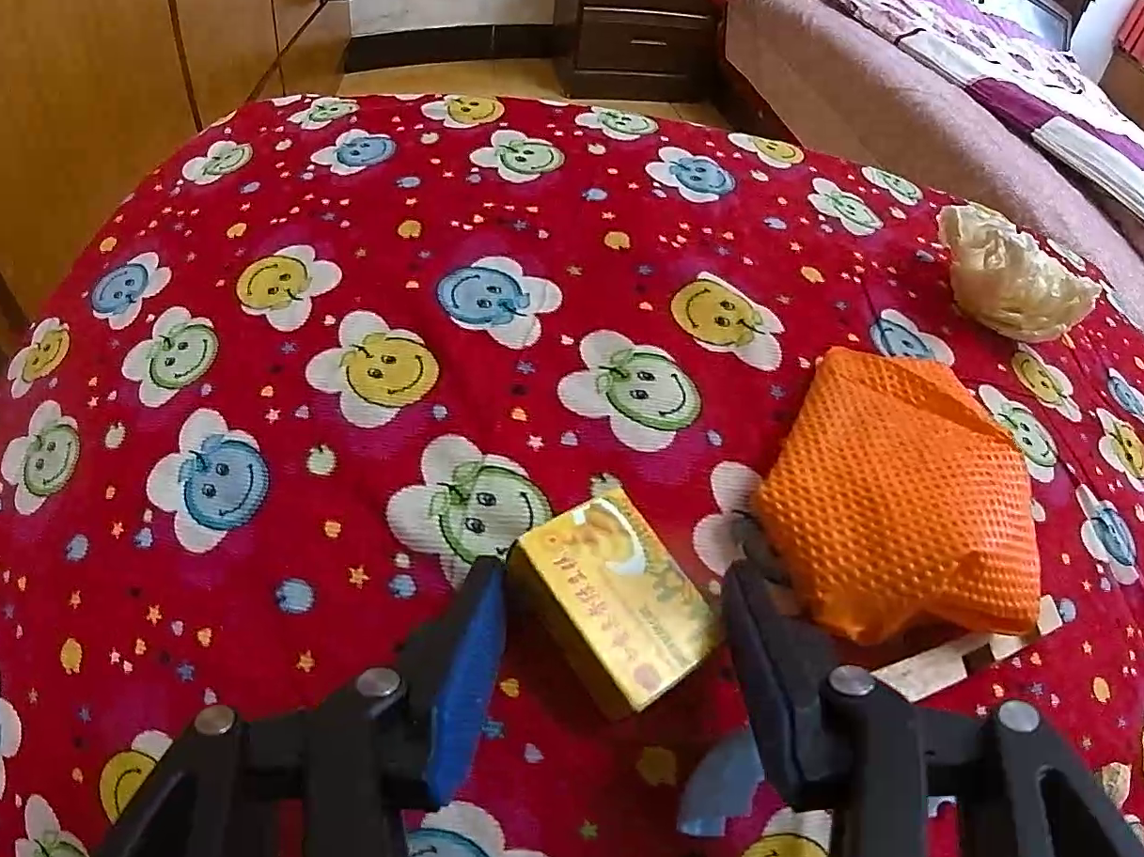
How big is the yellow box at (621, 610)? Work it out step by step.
True size ~ 4.0 cm
Edge pixels: (555, 518), (674, 684)
Size in pixels = sqrt((674 - 555)**2 + (684 - 518)**2) = 204 px
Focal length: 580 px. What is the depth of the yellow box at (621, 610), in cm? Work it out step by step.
Depth = focal length * true size / size in pixels = 580 * 4.0 / 204 = 11.4 cm
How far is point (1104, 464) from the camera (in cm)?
17.6
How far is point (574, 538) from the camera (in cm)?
11.1
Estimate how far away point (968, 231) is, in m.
0.19
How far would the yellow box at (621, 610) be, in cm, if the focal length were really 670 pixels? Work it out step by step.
Depth = focal length * true size / size in pixels = 670 * 4.0 / 204 = 13.1 cm
